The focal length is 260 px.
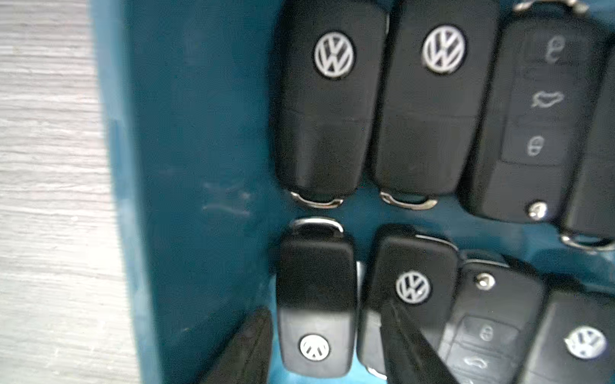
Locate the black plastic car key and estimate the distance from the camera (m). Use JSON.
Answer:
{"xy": [314, 300], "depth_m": 0.108}

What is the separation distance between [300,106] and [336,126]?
15 millimetres

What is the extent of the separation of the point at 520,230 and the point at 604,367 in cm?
5.6

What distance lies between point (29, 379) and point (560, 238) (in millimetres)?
294

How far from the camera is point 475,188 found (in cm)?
9.6

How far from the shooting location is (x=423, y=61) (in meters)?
0.084

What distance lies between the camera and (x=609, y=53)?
0.078 m

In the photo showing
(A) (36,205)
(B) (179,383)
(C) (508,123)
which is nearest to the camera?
(B) (179,383)

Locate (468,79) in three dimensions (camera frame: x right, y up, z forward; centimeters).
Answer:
(5.6, 3.7, 8.4)

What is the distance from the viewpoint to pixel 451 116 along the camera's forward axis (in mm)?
88

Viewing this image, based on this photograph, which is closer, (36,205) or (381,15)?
(381,15)

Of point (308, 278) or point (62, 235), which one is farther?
point (62, 235)

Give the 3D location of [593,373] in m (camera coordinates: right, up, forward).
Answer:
(0.113, -0.067, 0.098)

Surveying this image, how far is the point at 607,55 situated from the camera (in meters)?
0.078

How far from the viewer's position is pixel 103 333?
0.151m

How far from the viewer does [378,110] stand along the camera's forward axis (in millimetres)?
93

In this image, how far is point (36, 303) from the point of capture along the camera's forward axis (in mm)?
151

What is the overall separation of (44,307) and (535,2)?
265mm
